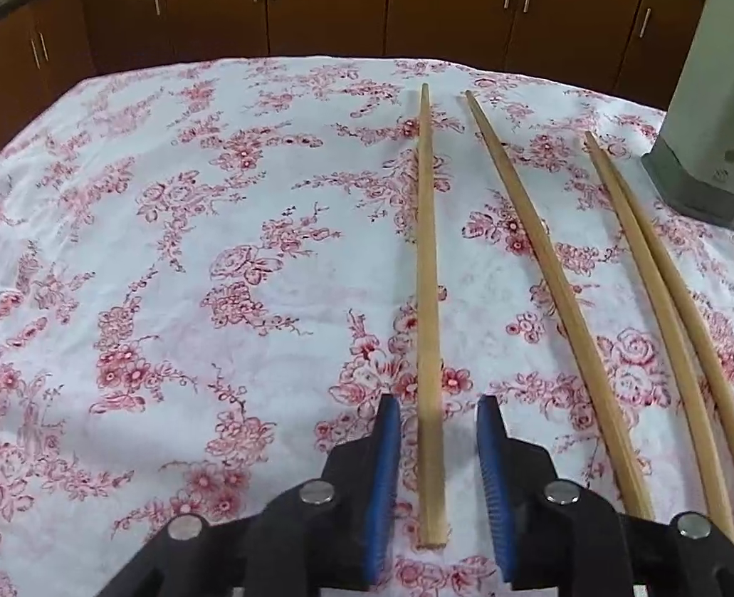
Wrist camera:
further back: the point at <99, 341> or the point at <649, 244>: the point at <649, 244>
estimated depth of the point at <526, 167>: 21.5 cm
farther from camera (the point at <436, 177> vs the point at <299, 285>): the point at <436, 177>
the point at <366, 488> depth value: 8.1 cm
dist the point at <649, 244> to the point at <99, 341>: 24.5 cm
